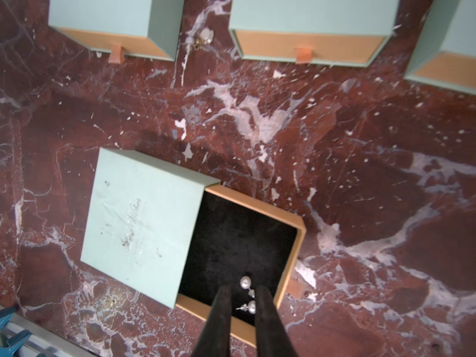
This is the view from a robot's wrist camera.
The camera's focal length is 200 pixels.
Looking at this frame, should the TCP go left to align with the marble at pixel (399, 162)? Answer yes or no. No
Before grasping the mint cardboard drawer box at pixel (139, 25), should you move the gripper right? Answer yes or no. No
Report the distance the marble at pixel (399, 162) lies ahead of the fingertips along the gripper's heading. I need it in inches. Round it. About 3in along the axis.
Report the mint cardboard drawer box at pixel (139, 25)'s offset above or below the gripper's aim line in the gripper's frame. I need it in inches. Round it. The gripper should go 5in up.
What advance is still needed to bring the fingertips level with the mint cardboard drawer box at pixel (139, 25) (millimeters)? About 107mm along the axis.
